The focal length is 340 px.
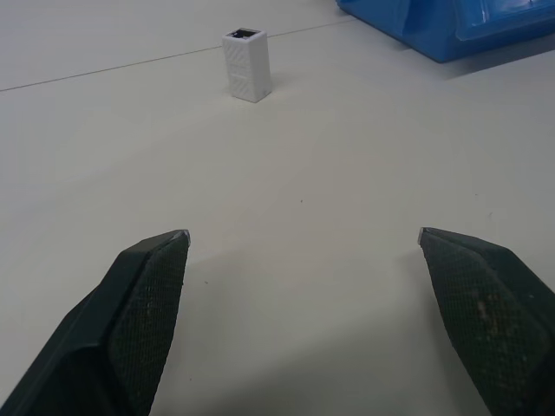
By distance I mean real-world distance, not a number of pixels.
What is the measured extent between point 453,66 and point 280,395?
0.22m

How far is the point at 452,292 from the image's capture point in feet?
0.27

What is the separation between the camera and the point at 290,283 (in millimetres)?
110

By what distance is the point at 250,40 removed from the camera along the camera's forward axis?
0.17m

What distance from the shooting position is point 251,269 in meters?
0.11

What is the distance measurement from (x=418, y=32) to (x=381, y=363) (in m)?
0.21

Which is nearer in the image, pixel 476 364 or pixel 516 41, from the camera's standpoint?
pixel 476 364

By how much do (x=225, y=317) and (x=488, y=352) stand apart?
6.7 cm

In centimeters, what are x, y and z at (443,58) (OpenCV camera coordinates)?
(10.4, -9.5, 21.2)

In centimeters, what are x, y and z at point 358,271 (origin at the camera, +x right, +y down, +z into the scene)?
(2.6, 2.0, 11.2)

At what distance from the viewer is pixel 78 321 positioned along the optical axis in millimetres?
60

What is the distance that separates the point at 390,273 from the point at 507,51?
7.99 inches

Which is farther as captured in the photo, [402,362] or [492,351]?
[402,362]

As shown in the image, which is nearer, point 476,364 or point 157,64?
point 476,364

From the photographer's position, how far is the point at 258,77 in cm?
19.2

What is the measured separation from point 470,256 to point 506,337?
0.02m

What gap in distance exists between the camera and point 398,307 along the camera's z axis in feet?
0.34

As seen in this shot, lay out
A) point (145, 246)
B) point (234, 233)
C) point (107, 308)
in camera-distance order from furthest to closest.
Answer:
point (234, 233), point (145, 246), point (107, 308)

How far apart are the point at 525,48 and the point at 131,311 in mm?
278

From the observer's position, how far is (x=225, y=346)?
0.10 meters

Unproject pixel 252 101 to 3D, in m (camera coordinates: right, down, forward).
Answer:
(-0.014, -0.063, 0.198)

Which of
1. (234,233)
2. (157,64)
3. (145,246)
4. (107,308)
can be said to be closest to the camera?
(107,308)

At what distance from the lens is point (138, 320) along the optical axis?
6.6 centimetres
